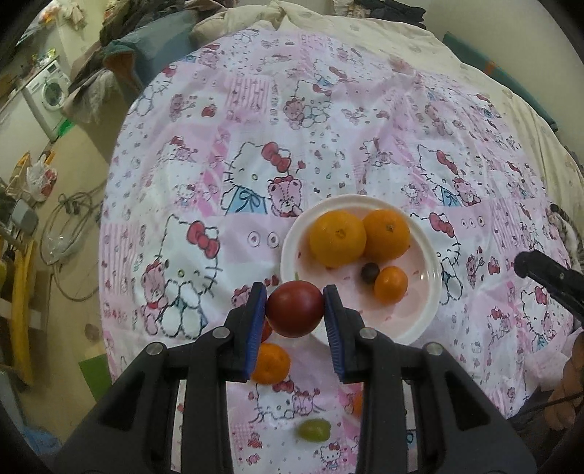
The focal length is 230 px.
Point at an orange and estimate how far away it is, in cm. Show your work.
Location: (337, 237)
Edges: (310, 248), (364, 227)
Size in pixels = sqrt((364 - 310)**2 + (248 - 227)**2) = 58 px
Actual size ~ 6.2 cm
Distance = focal length * actual size / size in pixels = 230 * 6.2 / 58 = 24.6 cm
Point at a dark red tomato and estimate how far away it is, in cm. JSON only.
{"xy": [295, 308], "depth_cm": 10.8}
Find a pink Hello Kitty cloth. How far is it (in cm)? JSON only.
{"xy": [264, 124], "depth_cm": 35.1}
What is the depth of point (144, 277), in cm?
21.3
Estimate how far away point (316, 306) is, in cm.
11.0
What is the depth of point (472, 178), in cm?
32.1
